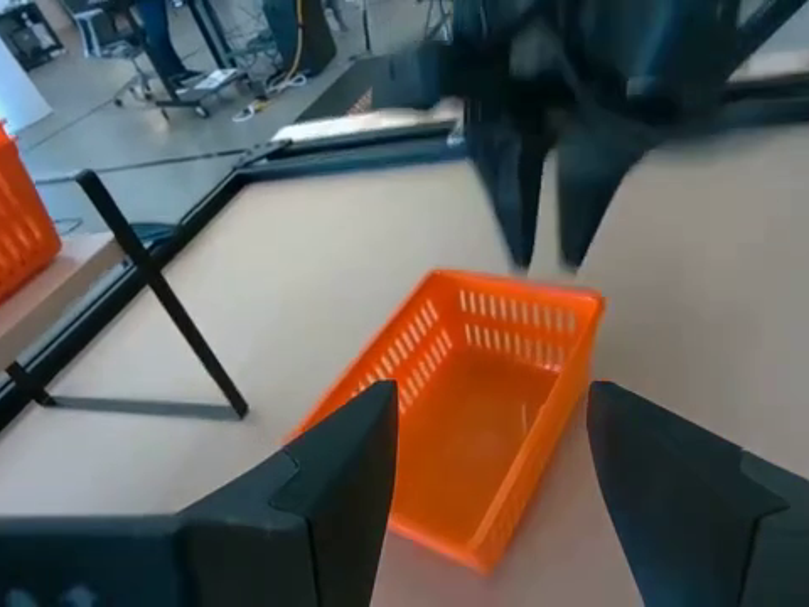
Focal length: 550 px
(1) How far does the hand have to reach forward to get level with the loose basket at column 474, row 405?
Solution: ~18.9 cm
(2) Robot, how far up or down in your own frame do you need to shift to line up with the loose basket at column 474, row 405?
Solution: 10.9 cm down
